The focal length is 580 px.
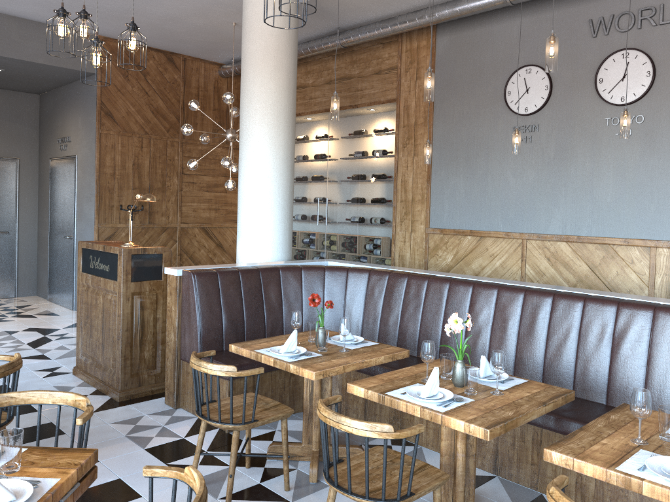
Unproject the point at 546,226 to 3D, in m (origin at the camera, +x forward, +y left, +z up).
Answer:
(6.32, -2.31, 0.00)

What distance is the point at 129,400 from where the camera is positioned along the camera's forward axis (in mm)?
4937

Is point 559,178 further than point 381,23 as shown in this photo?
No

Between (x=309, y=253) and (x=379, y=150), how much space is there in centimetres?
210

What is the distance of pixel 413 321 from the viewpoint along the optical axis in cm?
476

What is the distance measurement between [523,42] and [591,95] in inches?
41.1

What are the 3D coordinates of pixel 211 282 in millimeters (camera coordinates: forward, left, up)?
(4708, 1007, -458)

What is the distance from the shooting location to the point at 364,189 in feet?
27.2

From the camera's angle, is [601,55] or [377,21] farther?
[377,21]

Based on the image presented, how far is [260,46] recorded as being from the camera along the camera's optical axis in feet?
19.3

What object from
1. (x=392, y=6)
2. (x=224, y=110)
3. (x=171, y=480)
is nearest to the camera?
(x=171, y=480)

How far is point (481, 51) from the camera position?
6905 millimetres

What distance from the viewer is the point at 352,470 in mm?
2681

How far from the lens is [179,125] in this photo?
9.26 m

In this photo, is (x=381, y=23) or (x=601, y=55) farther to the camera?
(x=381, y=23)

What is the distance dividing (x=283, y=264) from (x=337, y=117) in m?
1.46

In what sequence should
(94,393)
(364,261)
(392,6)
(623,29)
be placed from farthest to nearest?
1. (364,261)
2. (392,6)
3. (623,29)
4. (94,393)

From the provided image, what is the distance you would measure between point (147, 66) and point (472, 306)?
21.8 feet

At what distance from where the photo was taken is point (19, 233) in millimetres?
9994

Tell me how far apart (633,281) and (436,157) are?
274cm

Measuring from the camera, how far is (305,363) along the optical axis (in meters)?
3.42

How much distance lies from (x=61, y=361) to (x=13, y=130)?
5497mm

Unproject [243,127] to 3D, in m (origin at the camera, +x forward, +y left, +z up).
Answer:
(6.02, 0.95, 1.03)
